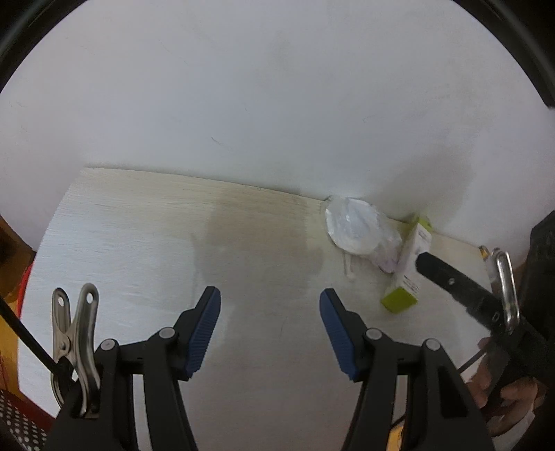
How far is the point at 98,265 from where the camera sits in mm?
196

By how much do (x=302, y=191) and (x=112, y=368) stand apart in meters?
0.320

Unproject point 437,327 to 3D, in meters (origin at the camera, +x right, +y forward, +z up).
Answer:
(0.301, 0.278, -0.167)

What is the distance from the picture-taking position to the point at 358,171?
0.956ft

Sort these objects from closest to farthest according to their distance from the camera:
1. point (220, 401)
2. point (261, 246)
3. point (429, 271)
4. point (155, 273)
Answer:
point (429, 271)
point (220, 401)
point (155, 273)
point (261, 246)

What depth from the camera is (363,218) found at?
0.314 metres

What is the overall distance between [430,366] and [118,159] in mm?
398

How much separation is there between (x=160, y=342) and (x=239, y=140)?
0.247m

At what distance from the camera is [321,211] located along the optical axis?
328 mm

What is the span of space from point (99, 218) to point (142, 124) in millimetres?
142

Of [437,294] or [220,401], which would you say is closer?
[220,401]

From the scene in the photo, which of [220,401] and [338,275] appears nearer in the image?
[220,401]

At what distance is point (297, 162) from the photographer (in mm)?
282

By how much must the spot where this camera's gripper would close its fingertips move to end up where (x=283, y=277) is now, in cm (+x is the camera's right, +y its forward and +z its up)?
(1.2, 12.7, -1.6)

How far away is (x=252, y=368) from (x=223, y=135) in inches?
10.82

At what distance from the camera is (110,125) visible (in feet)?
0.658

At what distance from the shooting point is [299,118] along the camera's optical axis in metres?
0.224

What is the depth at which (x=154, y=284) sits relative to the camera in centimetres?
21.1

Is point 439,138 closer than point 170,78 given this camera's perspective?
No

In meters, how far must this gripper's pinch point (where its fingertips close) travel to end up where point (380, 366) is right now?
0.083

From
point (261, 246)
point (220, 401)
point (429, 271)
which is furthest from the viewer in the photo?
point (261, 246)

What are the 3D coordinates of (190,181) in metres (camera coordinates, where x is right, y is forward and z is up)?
(-0.123, 0.293, 0.080)

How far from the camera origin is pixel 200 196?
0.284m

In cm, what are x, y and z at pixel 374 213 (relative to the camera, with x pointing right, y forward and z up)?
(16.5, 32.0, 3.6)

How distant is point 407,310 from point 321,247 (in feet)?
0.595

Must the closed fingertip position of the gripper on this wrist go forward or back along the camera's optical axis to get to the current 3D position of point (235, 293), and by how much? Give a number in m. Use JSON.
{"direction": "forward", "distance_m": 0.102}

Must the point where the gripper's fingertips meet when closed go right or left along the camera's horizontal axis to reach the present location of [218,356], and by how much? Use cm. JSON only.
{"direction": "left", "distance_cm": 5.8}
